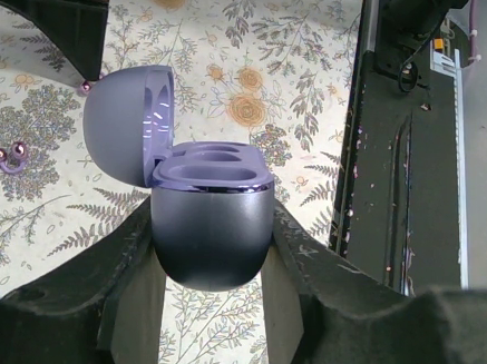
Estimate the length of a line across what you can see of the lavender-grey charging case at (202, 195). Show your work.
Actual size ≈ 5.3 cm
Opposite edges: (121, 70), (254, 275)
Size in the image = √((254 - 121)² + (275 - 70)²) = 244 px
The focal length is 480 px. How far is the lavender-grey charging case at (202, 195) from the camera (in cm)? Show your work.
Depth = focal length × actual size / size in the image = 480 × 5.3 / 244 = 10.4 cm
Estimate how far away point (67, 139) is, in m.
0.435
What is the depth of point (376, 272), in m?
0.444
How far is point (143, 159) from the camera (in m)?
0.099
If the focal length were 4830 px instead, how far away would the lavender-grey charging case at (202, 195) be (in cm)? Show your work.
Depth = focal length × actual size / size in the image = 4830 × 5.3 / 244 = 104.9 cm
